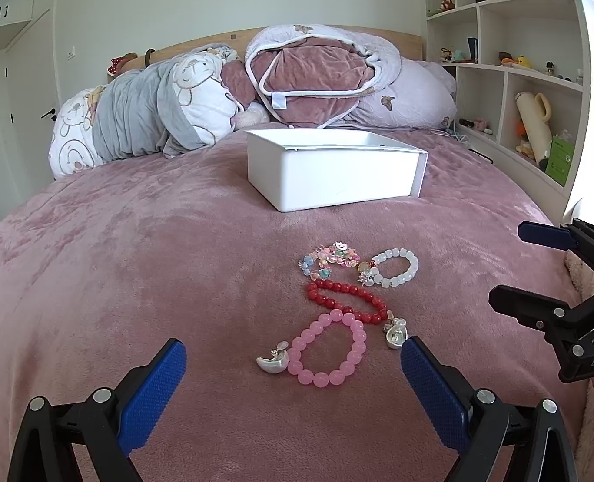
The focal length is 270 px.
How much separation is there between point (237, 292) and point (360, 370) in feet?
0.44

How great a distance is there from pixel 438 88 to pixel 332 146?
2.919 feet

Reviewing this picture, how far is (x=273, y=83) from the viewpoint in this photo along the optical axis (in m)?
0.82

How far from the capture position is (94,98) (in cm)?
80.9

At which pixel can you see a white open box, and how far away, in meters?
[332, 175], 0.384 meters

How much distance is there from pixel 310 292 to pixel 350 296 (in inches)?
1.74

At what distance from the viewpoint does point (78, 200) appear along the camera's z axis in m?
0.60

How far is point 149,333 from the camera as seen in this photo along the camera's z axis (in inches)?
7.02

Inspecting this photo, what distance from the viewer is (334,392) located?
173 mm

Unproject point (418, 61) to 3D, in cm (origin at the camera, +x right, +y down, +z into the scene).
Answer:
(56.5, -85.7, 95.2)

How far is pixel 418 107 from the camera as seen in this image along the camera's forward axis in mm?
885

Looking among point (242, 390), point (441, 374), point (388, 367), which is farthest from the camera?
point (388, 367)

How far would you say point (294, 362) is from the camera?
0.19 m

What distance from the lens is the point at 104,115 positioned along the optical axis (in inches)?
31.14

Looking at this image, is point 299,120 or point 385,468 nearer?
point 385,468

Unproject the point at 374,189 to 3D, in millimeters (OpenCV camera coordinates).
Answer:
(133, -89, 440)

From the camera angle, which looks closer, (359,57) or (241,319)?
(241,319)

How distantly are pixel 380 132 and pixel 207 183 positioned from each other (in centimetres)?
74.9
